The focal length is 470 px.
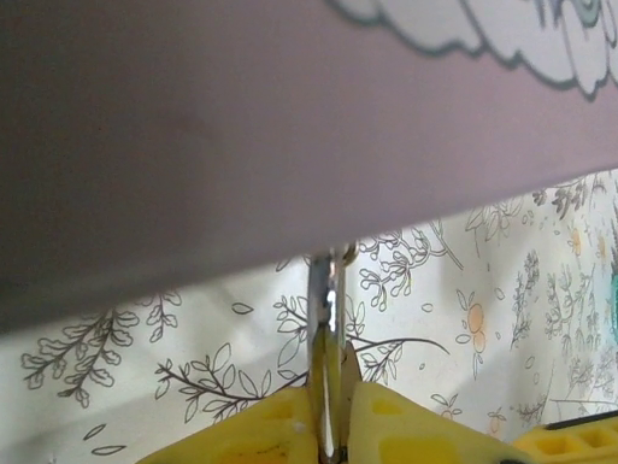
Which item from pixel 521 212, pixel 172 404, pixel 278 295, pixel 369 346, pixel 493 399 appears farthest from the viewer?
pixel 521 212

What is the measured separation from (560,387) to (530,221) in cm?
9.3

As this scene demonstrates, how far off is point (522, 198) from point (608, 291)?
15.9cm

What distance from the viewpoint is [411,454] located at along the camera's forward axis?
0.229ft

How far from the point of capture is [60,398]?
0.080 metres

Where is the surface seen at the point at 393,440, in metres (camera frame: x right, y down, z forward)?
(0.013, 0.031, 0.069)

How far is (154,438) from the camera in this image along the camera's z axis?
0.296ft

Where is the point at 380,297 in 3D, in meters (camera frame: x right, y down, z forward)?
(0.022, 0.020, 0.142)

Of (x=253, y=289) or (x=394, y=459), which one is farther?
(x=253, y=289)

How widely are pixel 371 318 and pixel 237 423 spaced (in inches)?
2.73

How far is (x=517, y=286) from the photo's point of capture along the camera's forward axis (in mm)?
213

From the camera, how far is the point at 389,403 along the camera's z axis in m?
0.081

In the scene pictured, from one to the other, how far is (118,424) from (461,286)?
13.1 cm

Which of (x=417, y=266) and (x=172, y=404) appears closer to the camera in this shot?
(x=172, y=404)

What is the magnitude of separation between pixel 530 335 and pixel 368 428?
0.584 feet

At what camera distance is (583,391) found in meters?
0.271

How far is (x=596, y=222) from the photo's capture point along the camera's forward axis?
1.031 ft

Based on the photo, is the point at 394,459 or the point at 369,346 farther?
the point at 369,346

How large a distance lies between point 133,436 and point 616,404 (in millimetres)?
349

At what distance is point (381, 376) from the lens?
13.9 cm

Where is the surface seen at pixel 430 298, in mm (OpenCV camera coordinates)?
(42, 23, 161)

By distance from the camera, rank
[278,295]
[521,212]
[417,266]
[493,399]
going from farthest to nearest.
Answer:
[521,212], [493,399], [417,266], [278,295]

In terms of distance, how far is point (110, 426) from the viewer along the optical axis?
0.279 ft
